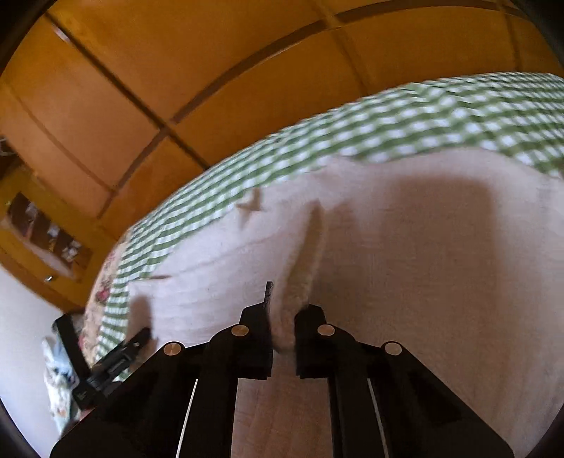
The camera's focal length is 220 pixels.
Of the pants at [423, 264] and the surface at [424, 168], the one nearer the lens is the pants at [423, 264].
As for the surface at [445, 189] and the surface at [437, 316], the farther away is the surface at [445, 189].
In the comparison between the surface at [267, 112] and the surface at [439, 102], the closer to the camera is the surface at [439, 102].
